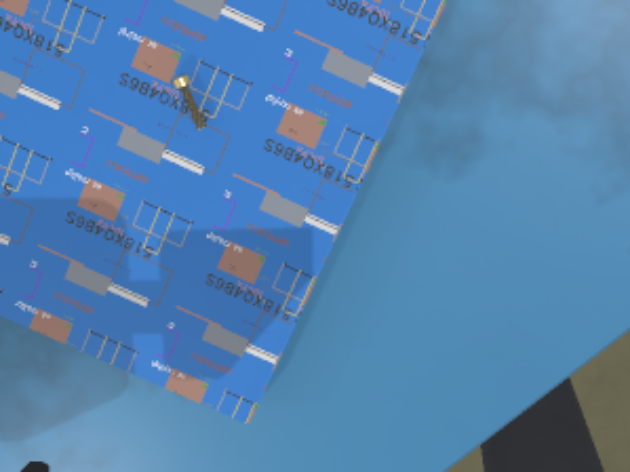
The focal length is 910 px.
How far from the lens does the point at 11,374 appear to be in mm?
406

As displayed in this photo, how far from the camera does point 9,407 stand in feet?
1.348

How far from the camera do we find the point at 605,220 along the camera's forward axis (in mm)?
358

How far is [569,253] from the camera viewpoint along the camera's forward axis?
14.31 inches

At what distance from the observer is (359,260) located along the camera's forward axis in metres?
0.374

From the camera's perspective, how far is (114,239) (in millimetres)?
361

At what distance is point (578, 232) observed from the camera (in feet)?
1.183

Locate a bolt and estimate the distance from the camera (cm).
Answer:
[190,102], 33.8 cm

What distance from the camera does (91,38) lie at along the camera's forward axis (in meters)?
0.339
